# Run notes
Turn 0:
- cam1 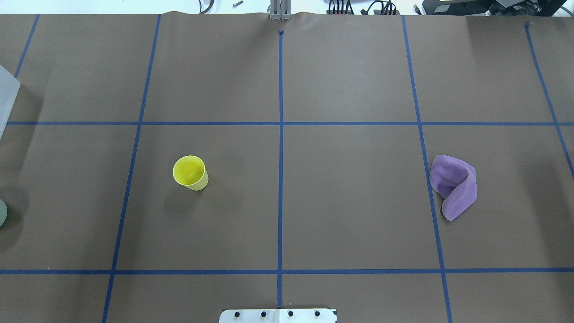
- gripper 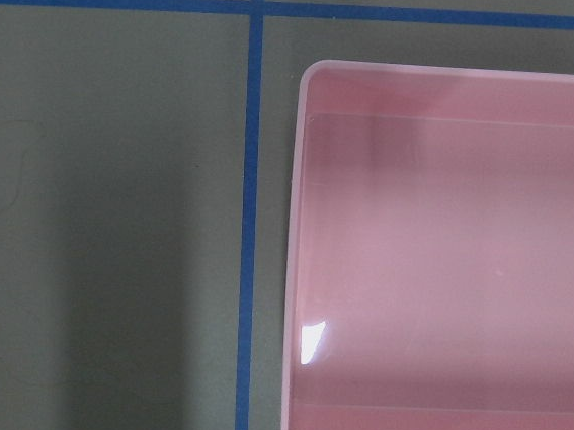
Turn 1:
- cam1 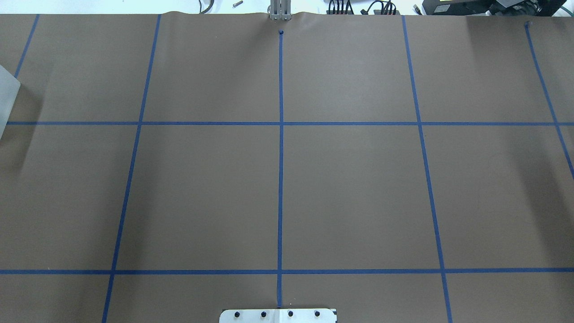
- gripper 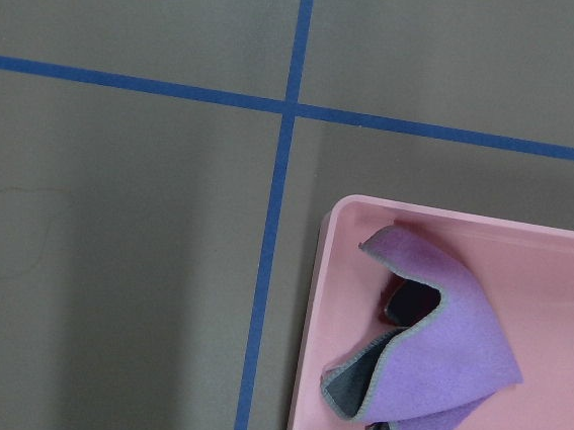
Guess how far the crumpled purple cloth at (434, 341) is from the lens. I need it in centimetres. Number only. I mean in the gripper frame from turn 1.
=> 31.5
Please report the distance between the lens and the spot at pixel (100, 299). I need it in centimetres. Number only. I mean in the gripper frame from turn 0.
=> 35.1
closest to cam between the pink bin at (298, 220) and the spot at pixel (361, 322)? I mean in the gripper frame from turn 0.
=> pink bin at (298, 220)
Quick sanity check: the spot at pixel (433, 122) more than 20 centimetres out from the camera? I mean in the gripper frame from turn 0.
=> Yes
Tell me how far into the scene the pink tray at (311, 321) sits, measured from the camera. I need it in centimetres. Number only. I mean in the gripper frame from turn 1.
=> 27.3
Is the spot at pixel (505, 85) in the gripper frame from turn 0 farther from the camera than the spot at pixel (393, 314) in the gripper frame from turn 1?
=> No
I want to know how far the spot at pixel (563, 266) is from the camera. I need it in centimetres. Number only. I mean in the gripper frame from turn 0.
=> 35.8
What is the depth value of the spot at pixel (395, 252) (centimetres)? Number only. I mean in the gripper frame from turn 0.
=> 35.4
